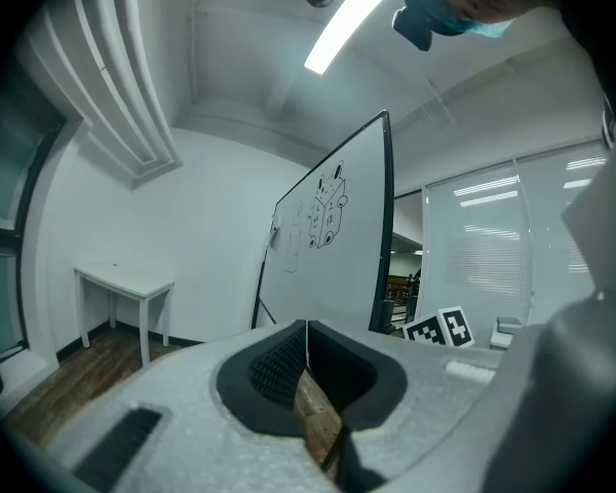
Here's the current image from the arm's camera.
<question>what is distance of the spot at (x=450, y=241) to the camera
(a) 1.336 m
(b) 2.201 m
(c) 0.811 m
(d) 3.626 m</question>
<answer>(a)</answer>
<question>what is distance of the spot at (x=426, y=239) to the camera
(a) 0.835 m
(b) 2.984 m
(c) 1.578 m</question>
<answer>(c)</answer>
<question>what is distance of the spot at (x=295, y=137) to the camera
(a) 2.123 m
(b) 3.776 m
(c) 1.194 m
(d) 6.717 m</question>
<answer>(a)</answer>
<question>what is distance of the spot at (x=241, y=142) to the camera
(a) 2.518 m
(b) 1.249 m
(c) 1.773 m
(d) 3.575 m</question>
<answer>(c)</answer>
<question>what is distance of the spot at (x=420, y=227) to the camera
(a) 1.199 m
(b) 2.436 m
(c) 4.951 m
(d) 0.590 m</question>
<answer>(b)</answer>
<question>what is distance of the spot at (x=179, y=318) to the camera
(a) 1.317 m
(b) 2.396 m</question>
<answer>(a)</answer>
